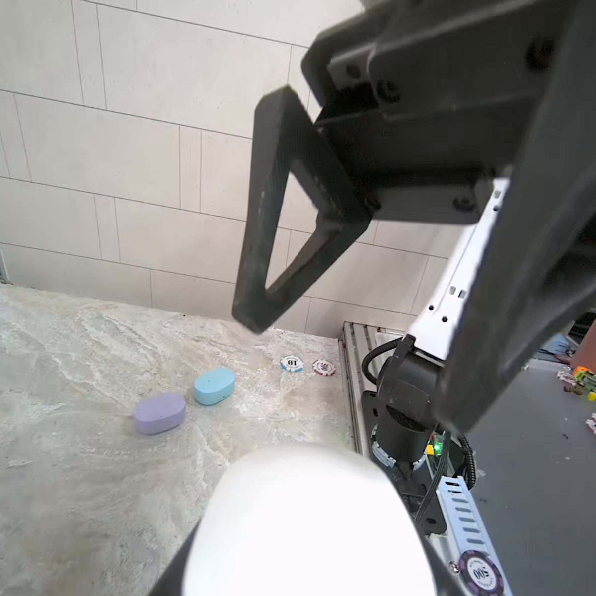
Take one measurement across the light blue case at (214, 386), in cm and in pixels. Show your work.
True span ~ 6.0 cm
Opposite edges: (194, 396), (235, 376)
Apparent span = sqrt((235 - 194)**2 + (396 - 376)**2) = 46 px
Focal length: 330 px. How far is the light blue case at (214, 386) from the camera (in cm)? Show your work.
Distance = focal length * true span / apparent span = 330 * 6.0 / 46 = 43.0 cm
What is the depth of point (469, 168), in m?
0.115
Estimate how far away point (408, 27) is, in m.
0.088
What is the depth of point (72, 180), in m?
0.610
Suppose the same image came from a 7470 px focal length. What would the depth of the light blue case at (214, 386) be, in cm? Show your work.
Distance = focal length * true span / apparent span = 7470 * 6.0 / 46 = 974.3 cm
